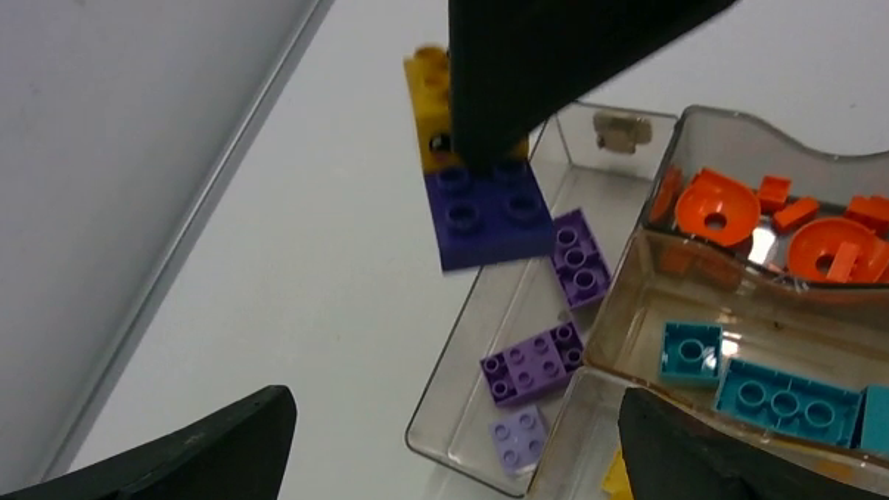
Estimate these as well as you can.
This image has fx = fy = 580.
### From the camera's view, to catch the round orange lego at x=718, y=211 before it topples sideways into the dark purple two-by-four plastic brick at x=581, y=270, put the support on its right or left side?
Left.

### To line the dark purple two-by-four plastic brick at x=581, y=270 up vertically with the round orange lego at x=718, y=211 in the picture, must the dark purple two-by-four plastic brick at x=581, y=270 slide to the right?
Yes.

